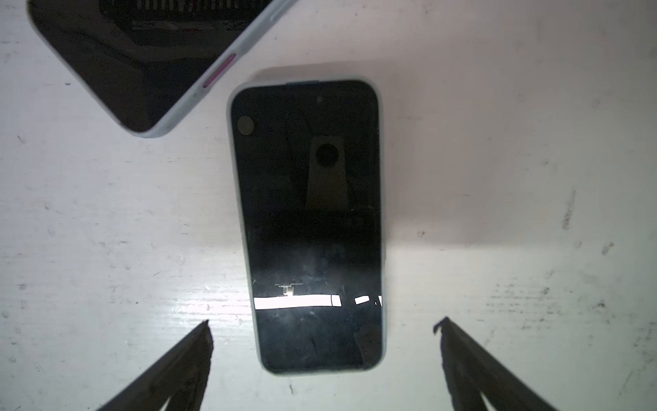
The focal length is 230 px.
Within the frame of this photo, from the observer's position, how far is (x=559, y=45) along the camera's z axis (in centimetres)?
11.5

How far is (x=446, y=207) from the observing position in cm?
12.9

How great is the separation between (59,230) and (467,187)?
0.737 feet

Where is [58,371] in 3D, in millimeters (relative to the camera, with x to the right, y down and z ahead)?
(-163, 96, 141)

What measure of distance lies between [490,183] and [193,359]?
157mm

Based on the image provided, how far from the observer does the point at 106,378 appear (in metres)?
0.142

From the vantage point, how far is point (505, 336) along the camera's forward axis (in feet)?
0.471

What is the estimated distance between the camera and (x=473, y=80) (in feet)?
0.385

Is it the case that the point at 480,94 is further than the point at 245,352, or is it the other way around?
the point at 245,352

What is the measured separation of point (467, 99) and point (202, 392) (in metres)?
0.170

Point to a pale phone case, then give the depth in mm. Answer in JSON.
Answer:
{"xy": [237, 178], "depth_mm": 116}

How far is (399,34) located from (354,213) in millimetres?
85

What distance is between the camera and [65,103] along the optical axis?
11.6 cm

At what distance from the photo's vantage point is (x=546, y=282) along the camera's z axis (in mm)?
138

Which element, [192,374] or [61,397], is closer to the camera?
[192,374]

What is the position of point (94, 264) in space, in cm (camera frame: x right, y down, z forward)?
(-13.0, 3.3, 13.0)

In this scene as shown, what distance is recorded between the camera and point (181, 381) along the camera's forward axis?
0.248 ft

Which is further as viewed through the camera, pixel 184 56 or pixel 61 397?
pixel 61 397
